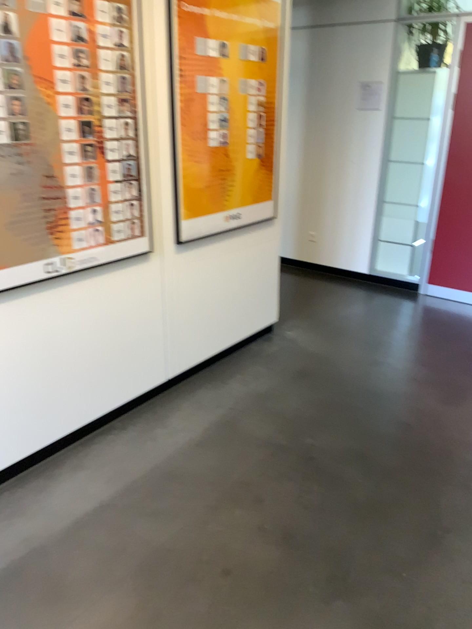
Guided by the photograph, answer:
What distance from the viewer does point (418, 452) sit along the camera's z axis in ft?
8.24

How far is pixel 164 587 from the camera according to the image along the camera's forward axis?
5.83 ft

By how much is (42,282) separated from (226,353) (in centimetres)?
153

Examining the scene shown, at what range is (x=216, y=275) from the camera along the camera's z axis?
10.1 feet

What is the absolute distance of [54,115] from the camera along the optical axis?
6.57 feet

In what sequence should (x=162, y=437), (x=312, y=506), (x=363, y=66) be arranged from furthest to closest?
(x=363, y=66)
(x=162, y=437)
(x=312, y=506)

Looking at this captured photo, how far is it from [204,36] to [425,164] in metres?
2.58

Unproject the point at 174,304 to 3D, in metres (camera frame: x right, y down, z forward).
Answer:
(-0.33, -0.02, 2.85)

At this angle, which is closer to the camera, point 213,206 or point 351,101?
point 213,206

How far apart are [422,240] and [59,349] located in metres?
3.38

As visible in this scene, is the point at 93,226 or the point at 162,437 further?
the point at 162,437

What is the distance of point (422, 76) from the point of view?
4289mm

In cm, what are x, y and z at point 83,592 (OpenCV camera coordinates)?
(-51, 95, 175)

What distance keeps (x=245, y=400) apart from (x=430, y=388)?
3.62 ft

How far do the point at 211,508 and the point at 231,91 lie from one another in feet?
6.80

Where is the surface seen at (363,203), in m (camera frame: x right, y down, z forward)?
(1.16, -0.93, 4.72)

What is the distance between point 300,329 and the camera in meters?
3.88

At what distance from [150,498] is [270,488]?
20.1 inches

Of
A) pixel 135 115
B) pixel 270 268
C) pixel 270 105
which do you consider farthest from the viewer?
pixel 270 268

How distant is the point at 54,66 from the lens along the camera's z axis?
6.43ft

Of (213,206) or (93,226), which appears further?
(213,206)

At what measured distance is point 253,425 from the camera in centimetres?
271

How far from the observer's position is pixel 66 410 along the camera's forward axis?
241 centimetres
